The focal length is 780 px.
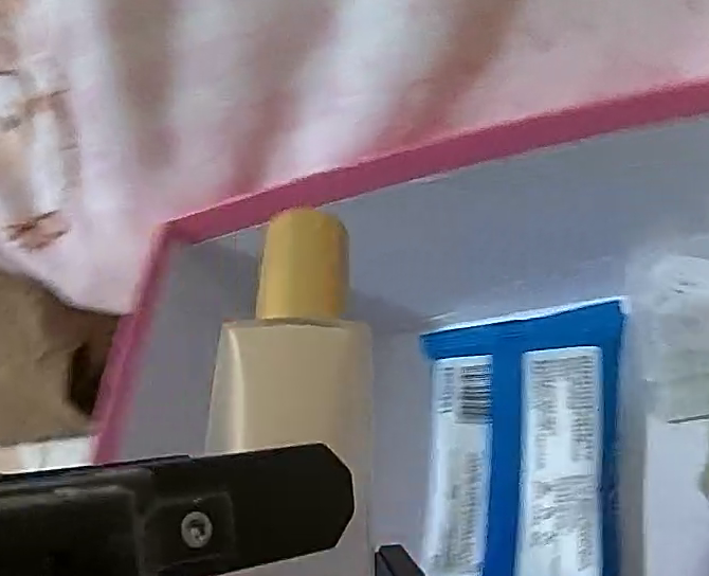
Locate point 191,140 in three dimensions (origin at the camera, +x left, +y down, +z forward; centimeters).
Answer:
(6.7, -6.3, 32.3)

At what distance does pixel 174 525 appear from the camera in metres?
0.095

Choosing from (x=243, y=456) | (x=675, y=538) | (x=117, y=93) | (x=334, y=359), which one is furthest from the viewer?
(x=117, y=93)

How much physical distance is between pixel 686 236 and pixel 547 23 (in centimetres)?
9.4

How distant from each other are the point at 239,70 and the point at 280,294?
16.1 cm

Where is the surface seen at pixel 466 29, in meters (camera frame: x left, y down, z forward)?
(-0.041, -0.094, 0.274)

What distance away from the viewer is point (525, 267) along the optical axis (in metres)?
0.312

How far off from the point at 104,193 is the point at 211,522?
0.885 ft

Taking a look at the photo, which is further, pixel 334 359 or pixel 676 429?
pixel 676 429

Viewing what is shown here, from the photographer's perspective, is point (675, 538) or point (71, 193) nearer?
point (675, 538)

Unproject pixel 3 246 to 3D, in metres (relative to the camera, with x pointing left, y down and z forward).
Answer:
(0.179, -0.025, 0.377)

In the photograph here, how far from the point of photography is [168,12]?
0.291m

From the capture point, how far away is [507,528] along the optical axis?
272 millimetres

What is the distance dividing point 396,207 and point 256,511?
19.8cm

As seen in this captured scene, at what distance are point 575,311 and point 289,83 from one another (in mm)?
144

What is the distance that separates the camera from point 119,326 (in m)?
0.426

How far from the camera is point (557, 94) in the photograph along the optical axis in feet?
0.927

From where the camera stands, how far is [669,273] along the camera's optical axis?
291mm

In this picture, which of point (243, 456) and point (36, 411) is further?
point (36, 411)

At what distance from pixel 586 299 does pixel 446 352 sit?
0.064m

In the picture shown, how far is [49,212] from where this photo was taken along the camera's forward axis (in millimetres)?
356

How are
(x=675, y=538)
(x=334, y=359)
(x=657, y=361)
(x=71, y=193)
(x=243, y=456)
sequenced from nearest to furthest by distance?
(x=243, y=456), (x=334, y=359), (x=675, y=538), (x=657, y=361), (x=71, y=193)

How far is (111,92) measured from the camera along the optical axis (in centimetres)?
31.3
